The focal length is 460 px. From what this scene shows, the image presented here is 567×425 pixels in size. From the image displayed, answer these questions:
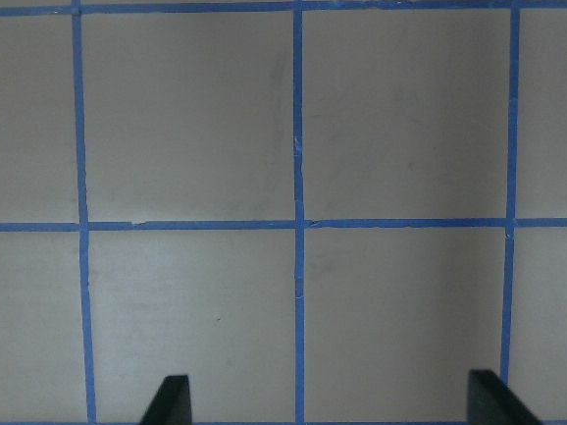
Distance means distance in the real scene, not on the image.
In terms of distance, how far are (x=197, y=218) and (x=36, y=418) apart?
312 millimetres

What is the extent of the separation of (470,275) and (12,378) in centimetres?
55.3

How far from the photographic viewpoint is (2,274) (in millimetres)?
536

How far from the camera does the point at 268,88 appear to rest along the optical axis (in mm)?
514

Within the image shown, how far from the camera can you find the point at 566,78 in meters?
0.50

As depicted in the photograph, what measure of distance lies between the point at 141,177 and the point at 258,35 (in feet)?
0.68

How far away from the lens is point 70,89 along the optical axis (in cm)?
51.9

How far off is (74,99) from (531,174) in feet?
1.72

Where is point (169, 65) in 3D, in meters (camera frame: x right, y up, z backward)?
(-0.128, 0.165, -0.515)

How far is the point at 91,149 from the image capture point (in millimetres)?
524

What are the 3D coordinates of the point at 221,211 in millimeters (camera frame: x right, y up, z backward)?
(-71, 1, -525)

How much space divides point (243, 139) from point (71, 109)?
0.20 m

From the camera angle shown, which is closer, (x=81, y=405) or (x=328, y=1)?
(x=328, y=1)

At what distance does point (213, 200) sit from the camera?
524 millimetres

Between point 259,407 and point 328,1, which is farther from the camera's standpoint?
point 259,407

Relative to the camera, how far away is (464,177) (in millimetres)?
515

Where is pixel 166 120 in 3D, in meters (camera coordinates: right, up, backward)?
(-0.132, 0.104, -0.519)

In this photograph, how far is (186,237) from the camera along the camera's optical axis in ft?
1.73

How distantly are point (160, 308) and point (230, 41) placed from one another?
315 millimetres

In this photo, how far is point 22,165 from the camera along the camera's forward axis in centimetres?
52.7
